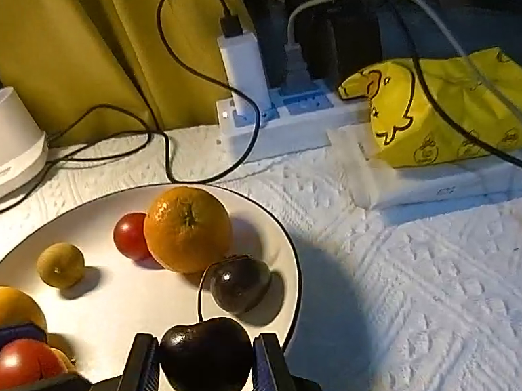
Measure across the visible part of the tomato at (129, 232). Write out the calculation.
Actual span ≈ 2.6 cm
Edges: (128, 213), (132, 259)
Span in pixels = √((132 - 128)² + (259 - 213)²) = 46 px
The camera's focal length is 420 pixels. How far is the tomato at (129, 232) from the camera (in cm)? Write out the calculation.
Distance = focal length × actual span / span in pixels = 420 × 2.6 / 46 = 23.7 cm
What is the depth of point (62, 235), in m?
0.252
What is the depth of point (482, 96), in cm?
19.1
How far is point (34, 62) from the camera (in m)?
0.351
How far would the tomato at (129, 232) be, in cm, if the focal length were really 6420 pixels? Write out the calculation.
Distance = focal length × actual span / span in pixels = 6420 × 2.6 / 46 = 362.9 cm
